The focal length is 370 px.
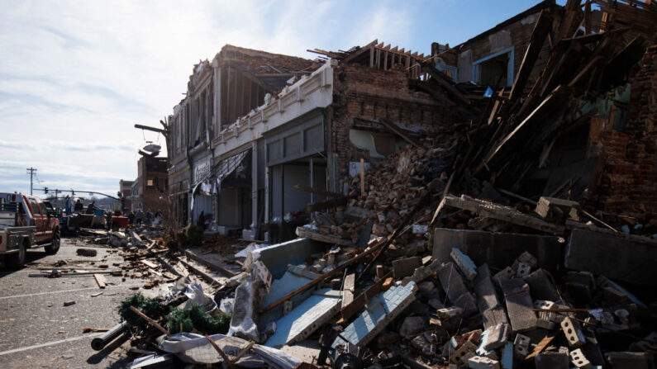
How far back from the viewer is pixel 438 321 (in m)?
4.25

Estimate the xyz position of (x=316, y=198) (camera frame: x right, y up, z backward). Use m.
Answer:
(-0.44, -0.50, -13.14)

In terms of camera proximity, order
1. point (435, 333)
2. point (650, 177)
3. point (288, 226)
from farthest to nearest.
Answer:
point (288, 226) > point (650, 177) > point (435, 333)

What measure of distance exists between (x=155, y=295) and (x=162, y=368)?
438 centimetres

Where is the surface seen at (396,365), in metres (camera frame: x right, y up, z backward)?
(0.72, -1.93, -3.96)

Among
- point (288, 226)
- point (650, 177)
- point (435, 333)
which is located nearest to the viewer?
point (435, 333)

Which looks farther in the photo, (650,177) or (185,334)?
(650,177)

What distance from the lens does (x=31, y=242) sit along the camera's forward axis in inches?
461

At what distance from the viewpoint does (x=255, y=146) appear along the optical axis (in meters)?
16.3

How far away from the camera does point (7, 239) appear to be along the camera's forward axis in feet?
33.0

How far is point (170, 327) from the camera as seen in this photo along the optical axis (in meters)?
4.88

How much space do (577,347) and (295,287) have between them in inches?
158

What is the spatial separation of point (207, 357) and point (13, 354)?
8.75ft

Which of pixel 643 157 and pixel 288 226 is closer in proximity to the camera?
pixel 643 157

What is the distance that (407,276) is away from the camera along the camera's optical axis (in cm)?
525

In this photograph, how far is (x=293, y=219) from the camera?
13117 mm

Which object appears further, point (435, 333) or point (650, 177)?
point (650, 177)

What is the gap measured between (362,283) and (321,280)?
70cm

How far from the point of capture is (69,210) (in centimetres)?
2872

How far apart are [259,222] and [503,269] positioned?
40.1 feet

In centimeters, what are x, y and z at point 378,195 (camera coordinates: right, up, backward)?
(116, -25, -866)

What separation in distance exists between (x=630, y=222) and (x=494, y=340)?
315 centimetres

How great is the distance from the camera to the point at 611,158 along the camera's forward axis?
5.91m
